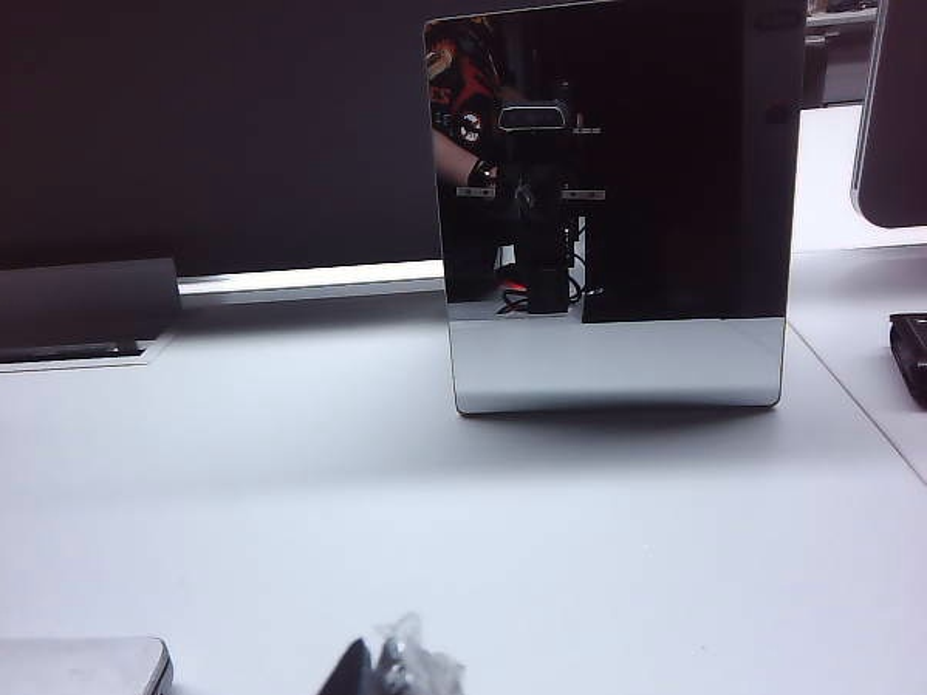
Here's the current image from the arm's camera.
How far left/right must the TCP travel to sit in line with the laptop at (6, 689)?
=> It's 16.0 centimeters left.
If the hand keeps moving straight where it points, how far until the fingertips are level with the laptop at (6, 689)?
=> 10.1 centimeters in the pointing direction.
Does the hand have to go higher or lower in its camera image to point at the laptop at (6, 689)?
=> In the picture, down.
